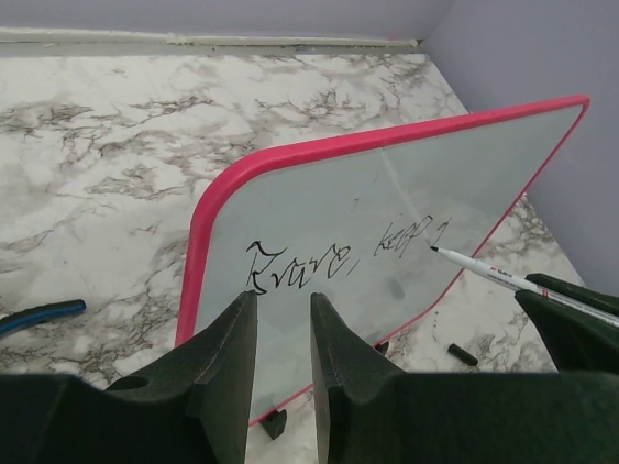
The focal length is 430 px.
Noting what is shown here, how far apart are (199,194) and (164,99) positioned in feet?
0.42

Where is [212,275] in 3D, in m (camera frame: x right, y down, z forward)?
(-0.037, 0.017, 0.163)

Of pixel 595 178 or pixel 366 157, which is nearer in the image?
pixel 366 157

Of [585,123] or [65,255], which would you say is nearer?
[65,255]

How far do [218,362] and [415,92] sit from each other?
30.38 inches

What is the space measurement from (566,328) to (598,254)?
587 mm

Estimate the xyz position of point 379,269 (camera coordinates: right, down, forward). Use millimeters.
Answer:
(46, 25, 285)

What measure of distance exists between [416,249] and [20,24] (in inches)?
18.15

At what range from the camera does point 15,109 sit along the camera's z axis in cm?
40.7

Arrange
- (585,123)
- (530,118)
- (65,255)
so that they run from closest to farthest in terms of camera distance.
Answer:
(530,118) < (65,255) < (585,123)

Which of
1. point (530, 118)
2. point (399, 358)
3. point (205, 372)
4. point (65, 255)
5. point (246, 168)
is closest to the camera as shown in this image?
point (205, 372)

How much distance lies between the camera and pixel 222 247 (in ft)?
0.51

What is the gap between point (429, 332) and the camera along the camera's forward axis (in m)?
0.52

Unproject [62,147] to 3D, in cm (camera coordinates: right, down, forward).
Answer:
(-23.8, -8.1, 41.0)

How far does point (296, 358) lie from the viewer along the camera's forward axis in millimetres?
305

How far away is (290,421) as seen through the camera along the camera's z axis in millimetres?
390

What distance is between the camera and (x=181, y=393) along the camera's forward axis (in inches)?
2.58

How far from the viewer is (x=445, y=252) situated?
326mm

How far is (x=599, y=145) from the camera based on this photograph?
720 mm

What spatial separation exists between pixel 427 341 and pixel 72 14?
544 millimetres

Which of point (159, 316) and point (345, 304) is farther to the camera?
point (159, 316)

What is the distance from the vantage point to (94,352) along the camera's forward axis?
0.34 metres

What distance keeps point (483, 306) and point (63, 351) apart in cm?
50.9
